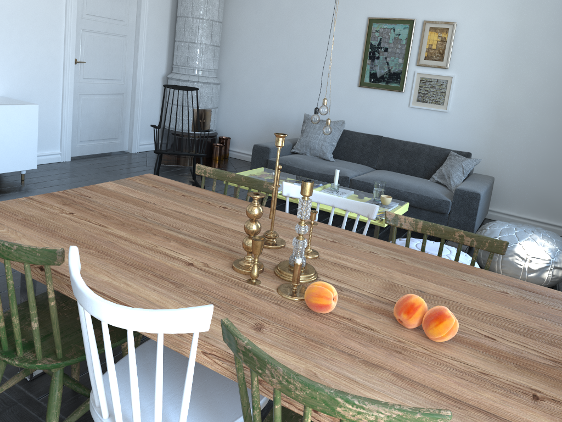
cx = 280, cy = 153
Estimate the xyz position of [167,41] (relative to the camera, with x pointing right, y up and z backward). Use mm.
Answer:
(-1536, 1514, -6552)

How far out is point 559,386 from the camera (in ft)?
3.63

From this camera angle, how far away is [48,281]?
1286 millimetres

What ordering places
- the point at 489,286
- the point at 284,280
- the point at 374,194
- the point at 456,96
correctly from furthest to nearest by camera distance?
the point at 456,96
the point at 374,194
the point at 489,286
the point at 284,280

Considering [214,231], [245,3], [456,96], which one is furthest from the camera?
[245,3]

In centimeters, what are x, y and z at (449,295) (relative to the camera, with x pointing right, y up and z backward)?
(53, -45, -151)

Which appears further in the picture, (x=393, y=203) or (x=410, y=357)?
(x=393, y=203)

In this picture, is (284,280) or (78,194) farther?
(78,194)

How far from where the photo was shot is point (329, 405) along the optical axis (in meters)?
0.84

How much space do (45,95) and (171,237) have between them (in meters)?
4.14

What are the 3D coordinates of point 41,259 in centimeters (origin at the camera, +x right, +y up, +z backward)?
(-62, -27, -125)

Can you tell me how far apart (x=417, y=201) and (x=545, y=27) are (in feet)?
7.27

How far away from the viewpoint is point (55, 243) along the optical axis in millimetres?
1541

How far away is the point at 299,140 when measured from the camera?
551 centimetres

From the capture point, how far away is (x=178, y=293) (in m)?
1.31

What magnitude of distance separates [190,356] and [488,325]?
0.84 meters

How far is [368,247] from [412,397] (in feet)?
2.82

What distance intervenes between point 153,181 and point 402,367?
1.62 meters

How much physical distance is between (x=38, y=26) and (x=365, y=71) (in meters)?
3.59

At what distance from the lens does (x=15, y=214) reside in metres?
1.75

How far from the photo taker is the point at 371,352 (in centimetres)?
115

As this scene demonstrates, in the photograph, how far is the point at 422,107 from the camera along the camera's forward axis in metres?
5.45

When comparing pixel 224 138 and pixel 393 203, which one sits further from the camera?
pixel 393 203
